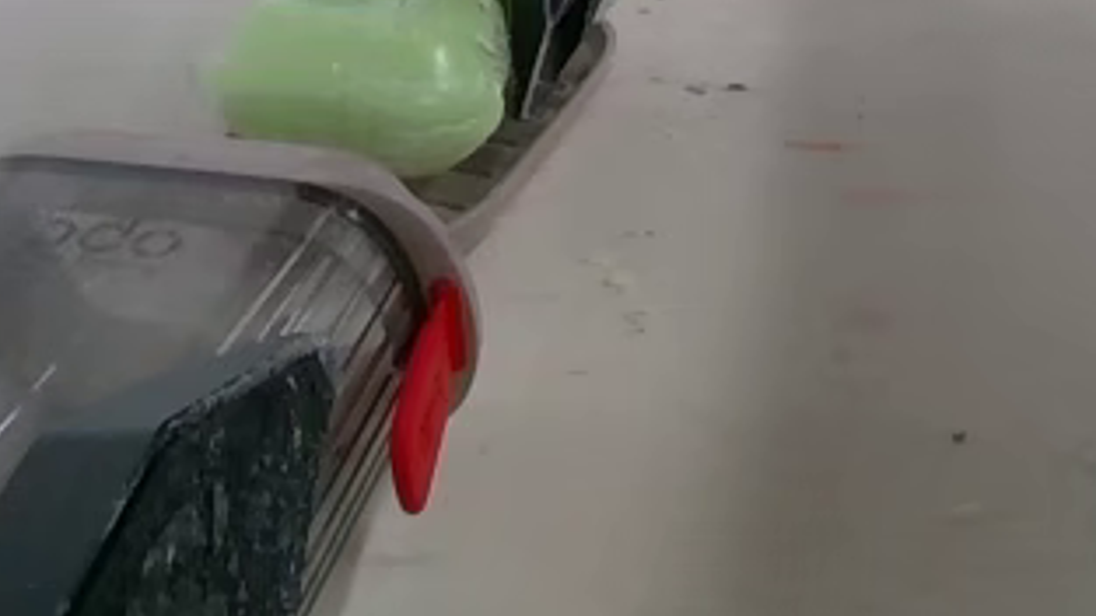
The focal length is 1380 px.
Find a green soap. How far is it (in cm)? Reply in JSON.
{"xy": [372, 57], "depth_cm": 20.8}
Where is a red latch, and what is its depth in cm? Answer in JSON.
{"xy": [442, 344], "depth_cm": 17.2}
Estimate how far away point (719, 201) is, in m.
0.240
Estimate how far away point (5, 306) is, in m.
0.167
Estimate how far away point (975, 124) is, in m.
0.258
